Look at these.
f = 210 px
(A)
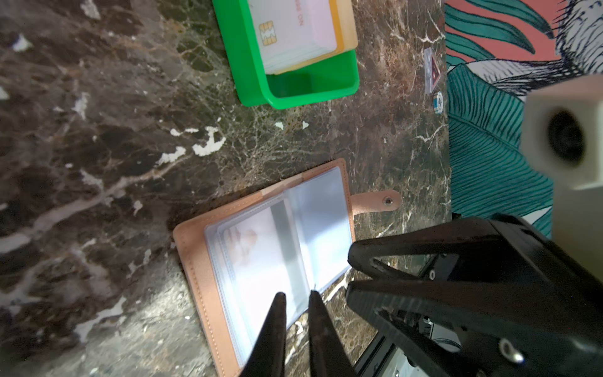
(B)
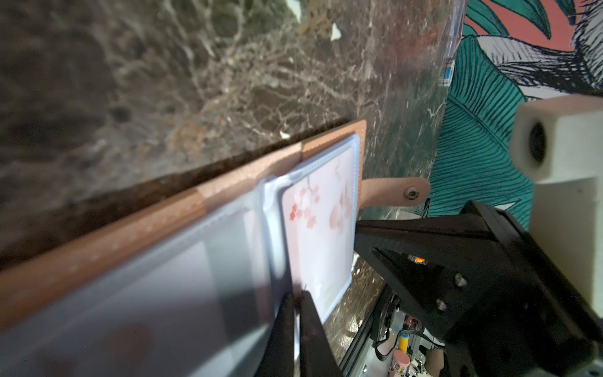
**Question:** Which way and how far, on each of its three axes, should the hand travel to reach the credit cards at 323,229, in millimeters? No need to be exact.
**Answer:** Right by 14 millimeters; up by 24 millimeters; forward by 19 millimeters.

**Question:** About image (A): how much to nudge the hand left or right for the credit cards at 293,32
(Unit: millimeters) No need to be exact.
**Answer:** Right by 1 millimeter.

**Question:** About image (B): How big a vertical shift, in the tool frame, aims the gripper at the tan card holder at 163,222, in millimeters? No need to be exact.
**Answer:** Up by 58 millimeters.

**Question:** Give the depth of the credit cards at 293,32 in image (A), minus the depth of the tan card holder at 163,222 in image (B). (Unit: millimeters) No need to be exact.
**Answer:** 79 millimeters.

